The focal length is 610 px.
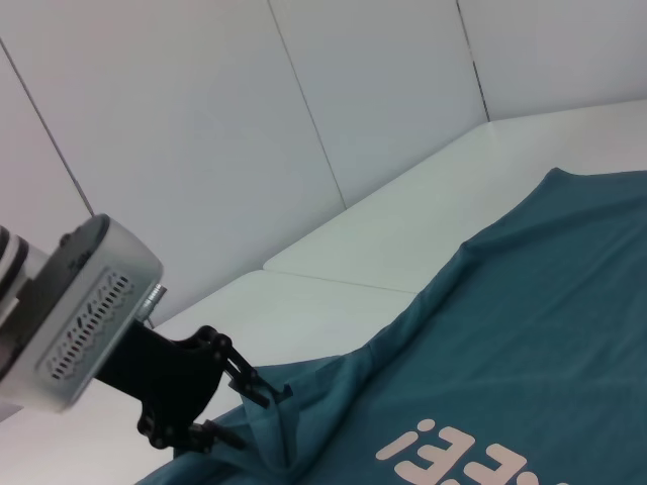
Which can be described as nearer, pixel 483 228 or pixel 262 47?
pixel 483 228

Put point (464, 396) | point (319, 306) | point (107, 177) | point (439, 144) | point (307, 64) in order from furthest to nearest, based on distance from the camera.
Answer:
point (439, 144), point (307, 64), point (107, 177), point (319, 306), point (464, 396)

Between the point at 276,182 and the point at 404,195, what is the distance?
211 mm

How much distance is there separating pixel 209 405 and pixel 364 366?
0.174 m

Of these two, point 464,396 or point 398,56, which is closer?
point 464,396

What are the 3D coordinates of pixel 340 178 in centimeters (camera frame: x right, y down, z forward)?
(1.9, -11.5, 105.7)

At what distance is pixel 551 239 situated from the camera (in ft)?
2.163

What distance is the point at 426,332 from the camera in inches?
22.78

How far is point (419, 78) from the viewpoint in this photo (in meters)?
1.127

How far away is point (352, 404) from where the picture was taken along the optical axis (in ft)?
1.691

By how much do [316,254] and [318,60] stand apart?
0.332m

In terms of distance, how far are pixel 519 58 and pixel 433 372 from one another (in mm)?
797

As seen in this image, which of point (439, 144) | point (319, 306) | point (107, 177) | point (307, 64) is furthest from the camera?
point (439, 144)

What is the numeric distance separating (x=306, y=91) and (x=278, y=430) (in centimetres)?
64.9

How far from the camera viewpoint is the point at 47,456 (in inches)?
25.45

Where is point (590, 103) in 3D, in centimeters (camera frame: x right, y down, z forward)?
(44.9, -24.3, 106.2)

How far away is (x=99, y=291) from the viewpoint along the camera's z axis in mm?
347

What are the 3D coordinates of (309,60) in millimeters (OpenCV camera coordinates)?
(-31, -299, 995)

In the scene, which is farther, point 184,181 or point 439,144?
point 439,144

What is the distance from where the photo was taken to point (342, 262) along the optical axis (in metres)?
0.838

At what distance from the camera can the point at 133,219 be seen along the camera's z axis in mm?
872

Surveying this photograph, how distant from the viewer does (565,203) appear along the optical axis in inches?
28.68

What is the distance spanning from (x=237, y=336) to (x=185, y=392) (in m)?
0.329
